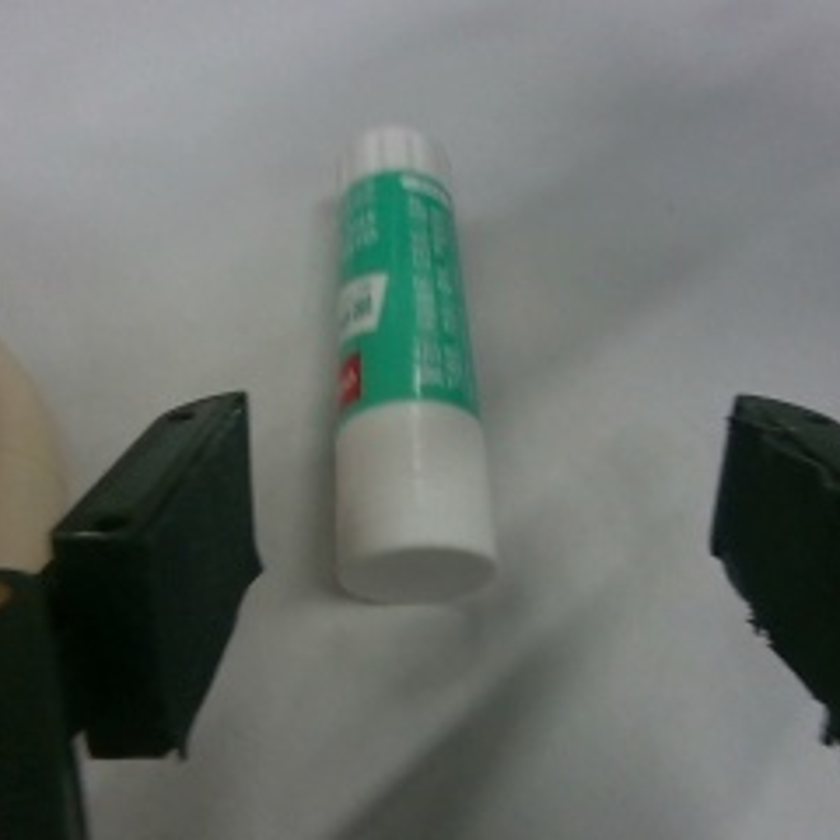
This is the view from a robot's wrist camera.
The glue stick sits 11 centimetres from the camera.
The glue stick measures 2 centimetres across.
From where the picture was taken, the green label is about 13 centimetres away.
The real-world distance between the green label seen at x=404, y=316 and the glue stick seen at x=414, y=519 is approximately 4 centimetres.
